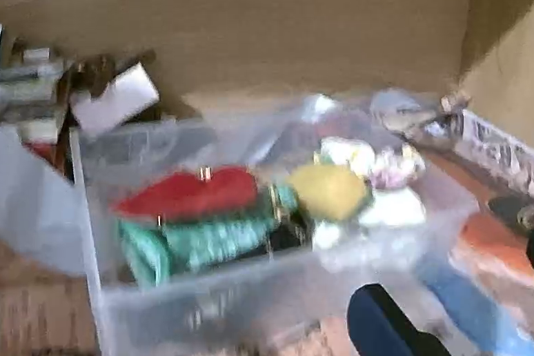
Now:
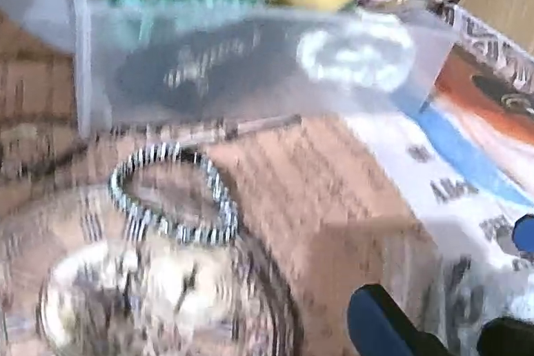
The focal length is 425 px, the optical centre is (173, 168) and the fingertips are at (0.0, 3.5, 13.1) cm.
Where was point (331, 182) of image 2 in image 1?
out of view
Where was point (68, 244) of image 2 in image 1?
out of view
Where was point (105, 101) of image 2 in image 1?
[128, 343]
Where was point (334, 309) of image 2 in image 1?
out of view
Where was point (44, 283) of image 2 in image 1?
out of view
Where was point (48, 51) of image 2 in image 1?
[64, 276]
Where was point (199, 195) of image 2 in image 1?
out of view
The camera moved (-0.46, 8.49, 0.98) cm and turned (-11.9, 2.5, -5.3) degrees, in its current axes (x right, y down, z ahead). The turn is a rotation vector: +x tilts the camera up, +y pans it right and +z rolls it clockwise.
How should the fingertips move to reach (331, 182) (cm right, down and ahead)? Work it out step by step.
Same point in image 1: out of view, so can't triangulate
Depth ≈ 21.7 cm
Right of the camera ≈ 8.5 cm
Down from the camera ≈ 0.7 cm
From the fingertips = (right, down, depth) - fingertips = (8.5, 0.7, 21.7) - (0.0, 3.5, 13.1) = (8.5, -2.8, 8.6) cm
Would closing now pinch that exact spot? no
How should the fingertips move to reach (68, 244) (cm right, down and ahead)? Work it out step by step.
Same point in image 1: out of view, so can't triangulate
Depth ≈ 17.2 cm
Right of the camera ≈ -4.4 cm
Down from the camera ≈ 3.2 cm
From the fingertips = (right, down, depth) - fingertips = (-4.4, 3.2, 17.2) - (0.0, 3.5, 13.1) = (-4.4, -0.3, 4.1) cm
Would closing now pinch that exact spot? no
